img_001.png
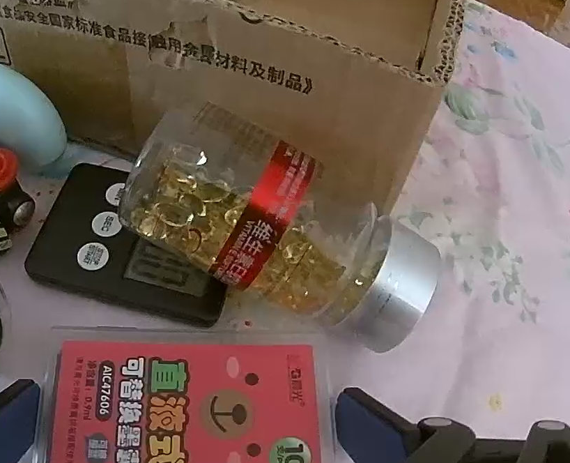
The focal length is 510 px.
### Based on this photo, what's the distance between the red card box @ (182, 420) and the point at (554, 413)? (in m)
Roughly 0.137 m

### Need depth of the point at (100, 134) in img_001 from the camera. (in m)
Roughly 0.192 m

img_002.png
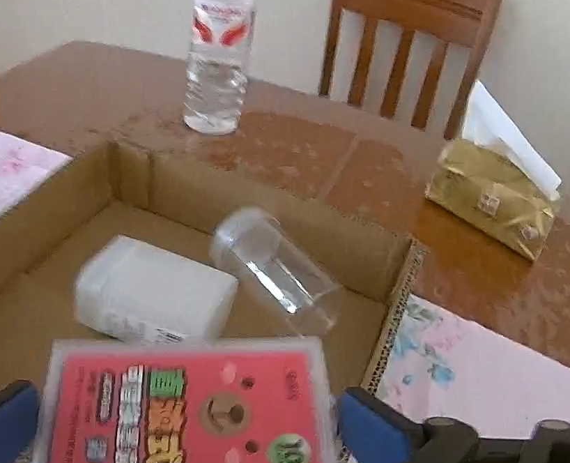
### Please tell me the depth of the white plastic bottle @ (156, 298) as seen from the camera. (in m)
Roughly 0.290 m

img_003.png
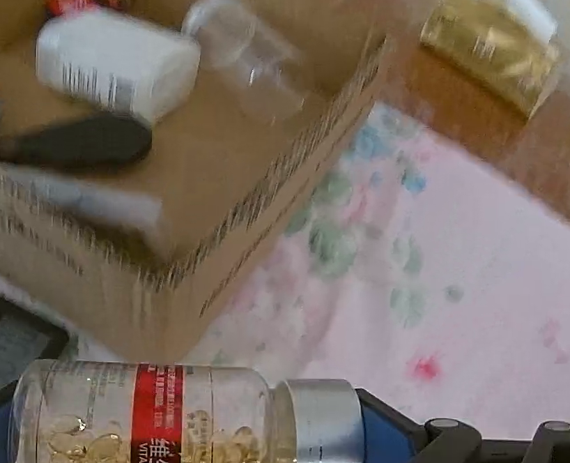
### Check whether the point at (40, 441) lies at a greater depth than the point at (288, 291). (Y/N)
N

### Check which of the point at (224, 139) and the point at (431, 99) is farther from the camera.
The point at (431, 99)

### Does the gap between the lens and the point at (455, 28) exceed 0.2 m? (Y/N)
Y

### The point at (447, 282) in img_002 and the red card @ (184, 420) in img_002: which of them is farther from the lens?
The point at (447, 282) in img_002

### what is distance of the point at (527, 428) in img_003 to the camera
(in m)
Roughly 0.247 m

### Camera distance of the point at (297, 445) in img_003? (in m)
Roughly 0.110 m

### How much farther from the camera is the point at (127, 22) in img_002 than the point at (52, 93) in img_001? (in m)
1.239 m

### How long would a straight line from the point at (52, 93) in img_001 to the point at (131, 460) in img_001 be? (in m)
Roughly 0.139 m

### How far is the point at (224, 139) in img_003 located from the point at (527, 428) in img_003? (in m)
Roughly 0.240 m

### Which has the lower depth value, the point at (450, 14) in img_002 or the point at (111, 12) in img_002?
The point at (450, 14) in img_002

